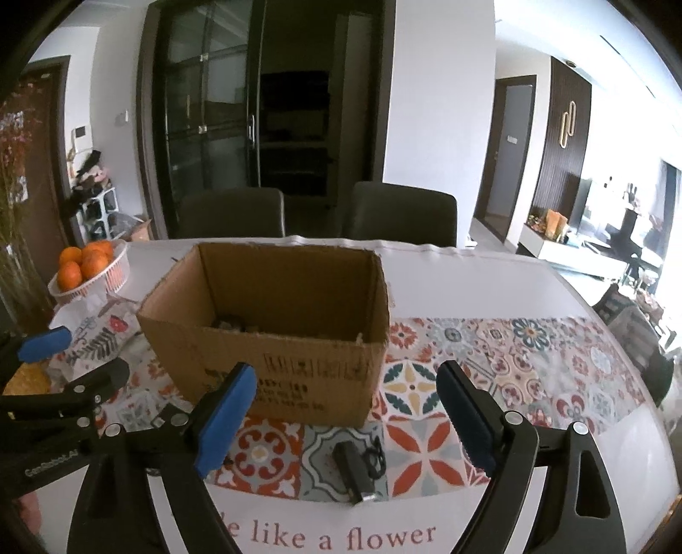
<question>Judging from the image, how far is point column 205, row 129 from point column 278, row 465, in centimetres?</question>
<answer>173.3 centimetres</answer>
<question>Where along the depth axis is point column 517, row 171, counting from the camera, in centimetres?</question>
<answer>255.1 centimetres</answer>
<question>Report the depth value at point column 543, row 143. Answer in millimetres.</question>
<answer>1705 millimetres</answer>
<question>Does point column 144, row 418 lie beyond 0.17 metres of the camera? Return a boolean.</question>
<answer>true</answer>
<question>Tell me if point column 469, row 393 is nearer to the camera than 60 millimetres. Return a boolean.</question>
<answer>false</answer>
